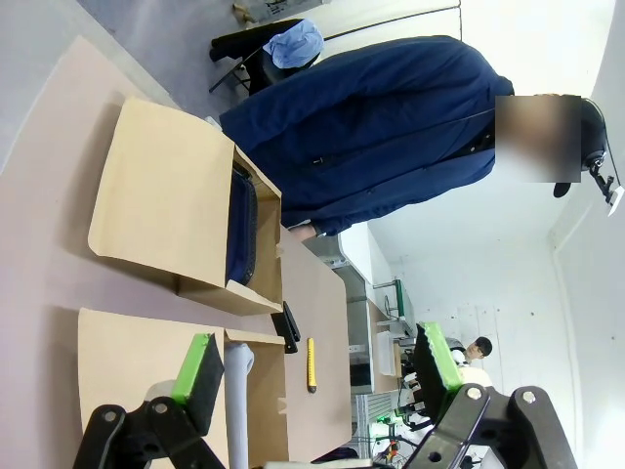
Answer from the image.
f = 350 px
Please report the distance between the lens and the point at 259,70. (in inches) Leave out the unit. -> 88.3
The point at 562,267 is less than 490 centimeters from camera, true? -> yes
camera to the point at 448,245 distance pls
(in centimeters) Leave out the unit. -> 401.1
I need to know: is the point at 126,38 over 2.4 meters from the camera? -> no
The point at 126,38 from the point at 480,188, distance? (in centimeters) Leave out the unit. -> 324.4
